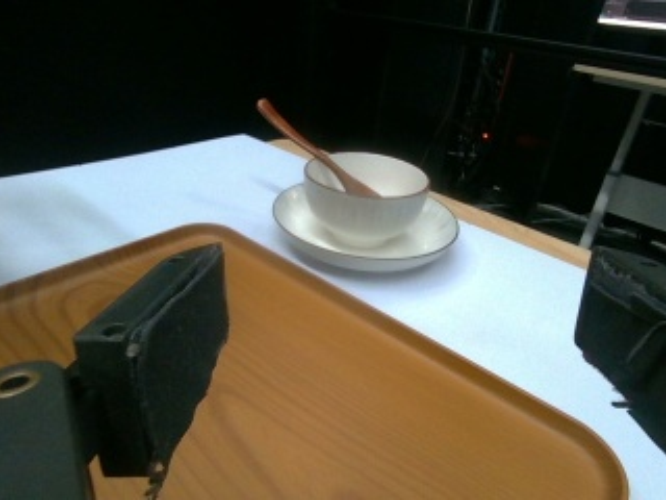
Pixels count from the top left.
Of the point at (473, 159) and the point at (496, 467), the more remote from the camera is the point at (473, 159).
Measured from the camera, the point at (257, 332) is 12.5 inches away.
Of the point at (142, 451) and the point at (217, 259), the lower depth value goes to the point at (142, 451).
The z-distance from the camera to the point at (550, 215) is 69.7 inches.
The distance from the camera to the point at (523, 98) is 73.9 inches.
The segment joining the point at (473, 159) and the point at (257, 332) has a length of 73.1 inches.
